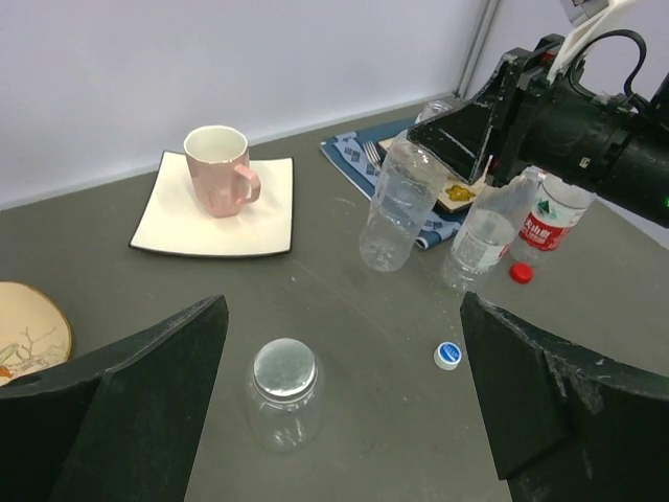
**Question:** Is the white cap @ column 446, row 355 to the left or right of the gripper in the image?
**Answer:** right

**Question:** Which lateral direction increases the gripper's distance from the bottle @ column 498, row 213?
**Answer:** left

**Question:** To get to the bottle, what vertical direction in the photo does the white cap @ column 446, row 355 need to move in?
**Answer:** up

